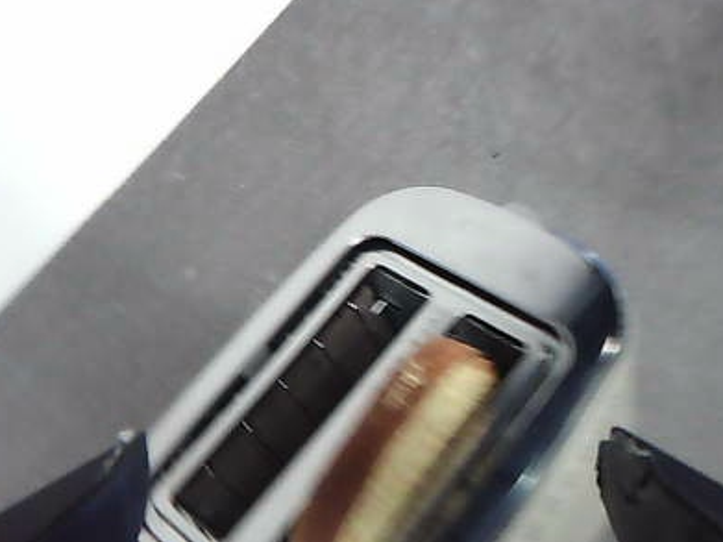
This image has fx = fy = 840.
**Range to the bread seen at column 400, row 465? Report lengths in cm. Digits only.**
31.0

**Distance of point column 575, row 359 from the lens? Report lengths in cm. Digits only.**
34.0

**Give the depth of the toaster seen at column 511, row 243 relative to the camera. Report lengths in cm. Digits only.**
37.7

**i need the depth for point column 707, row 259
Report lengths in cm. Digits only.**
54.5

